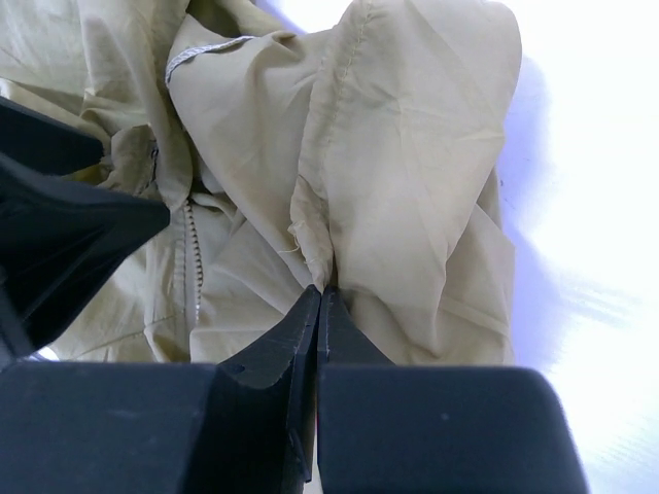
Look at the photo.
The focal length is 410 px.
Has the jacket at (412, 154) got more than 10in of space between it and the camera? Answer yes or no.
No
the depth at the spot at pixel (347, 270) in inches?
5.4in from the camera.
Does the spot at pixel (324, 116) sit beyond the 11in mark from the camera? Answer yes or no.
No
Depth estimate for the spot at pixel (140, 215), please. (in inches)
6.5in, roughly.
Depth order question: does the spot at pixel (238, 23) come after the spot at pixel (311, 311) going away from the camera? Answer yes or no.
Yes
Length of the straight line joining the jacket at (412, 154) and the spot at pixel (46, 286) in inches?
I get 5.1in.
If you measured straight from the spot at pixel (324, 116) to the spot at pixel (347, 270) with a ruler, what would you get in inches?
roughly 2.2in
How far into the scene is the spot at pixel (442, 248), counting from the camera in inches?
It's about 5.1in away.
